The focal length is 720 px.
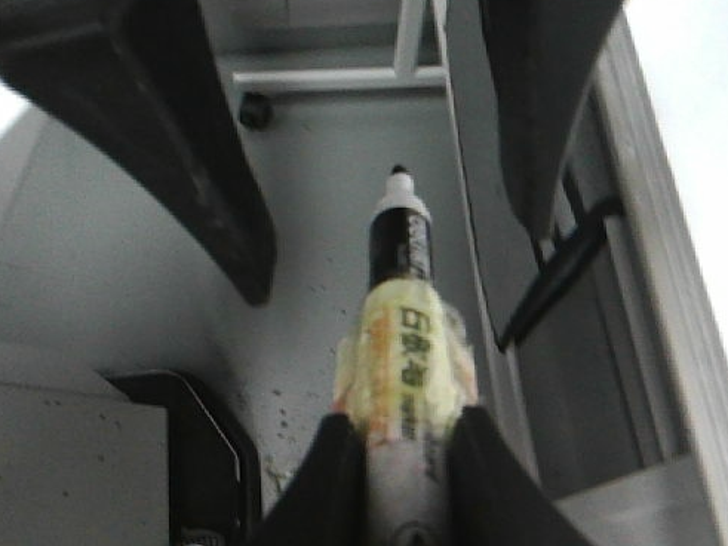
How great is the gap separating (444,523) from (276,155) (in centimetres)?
120.4

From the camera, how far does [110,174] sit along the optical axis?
1239mm

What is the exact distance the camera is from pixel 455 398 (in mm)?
120

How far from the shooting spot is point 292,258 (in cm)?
119.1

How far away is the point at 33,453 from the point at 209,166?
22.02 inches

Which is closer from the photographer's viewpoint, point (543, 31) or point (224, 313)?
point (543, 31)

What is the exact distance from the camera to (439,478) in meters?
0.104

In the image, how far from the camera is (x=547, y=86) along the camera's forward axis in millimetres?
118

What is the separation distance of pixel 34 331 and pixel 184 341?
221 mm

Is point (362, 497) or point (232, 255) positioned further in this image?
point (232, 255)

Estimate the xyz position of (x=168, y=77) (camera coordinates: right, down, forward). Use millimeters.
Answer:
(-31, -31, 118)

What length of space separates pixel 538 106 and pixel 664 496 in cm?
30.6

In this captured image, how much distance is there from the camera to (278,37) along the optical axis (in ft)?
4.215

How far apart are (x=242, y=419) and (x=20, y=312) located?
0.380 meters

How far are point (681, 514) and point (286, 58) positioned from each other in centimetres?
112.4

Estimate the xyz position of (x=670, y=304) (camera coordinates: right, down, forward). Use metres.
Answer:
(0.116, 0.012, 0.269)

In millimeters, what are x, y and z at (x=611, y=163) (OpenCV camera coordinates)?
(106, -47, 308)

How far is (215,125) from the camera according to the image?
0.137 m

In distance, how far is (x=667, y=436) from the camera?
0.362 metres

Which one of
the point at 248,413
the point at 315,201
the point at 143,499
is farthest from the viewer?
the point at 315,201

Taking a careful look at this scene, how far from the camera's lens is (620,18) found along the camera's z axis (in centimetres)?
31.4

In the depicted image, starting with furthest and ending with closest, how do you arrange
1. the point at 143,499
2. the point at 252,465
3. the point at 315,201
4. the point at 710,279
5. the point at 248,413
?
the point at 315,201 → the point at 248,413 → the point at 252,465 → the point at 143,499 → the point at 710,279
